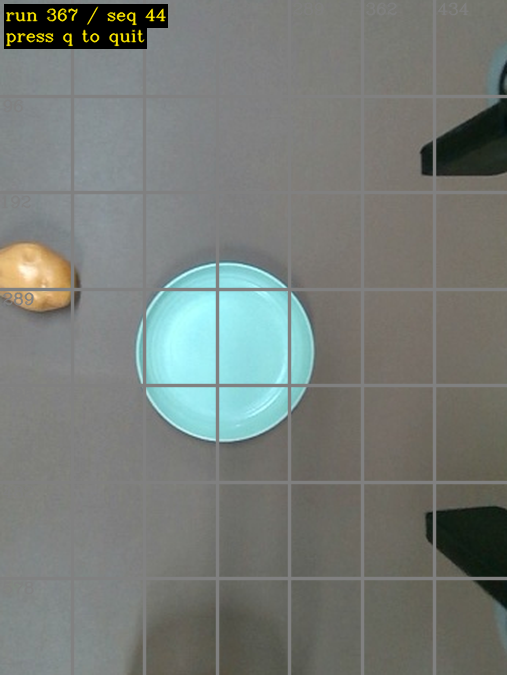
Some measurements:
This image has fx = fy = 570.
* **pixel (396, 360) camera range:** 68.8 cm.
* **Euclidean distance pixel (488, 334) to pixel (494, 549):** 63.4 cm.
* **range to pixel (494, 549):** 12.1 cm.
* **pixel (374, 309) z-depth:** 67.8 cm.
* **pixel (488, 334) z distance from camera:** 70.7 cm.
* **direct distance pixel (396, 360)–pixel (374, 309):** 6.7 cm.
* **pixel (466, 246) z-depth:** 69.3 cm.
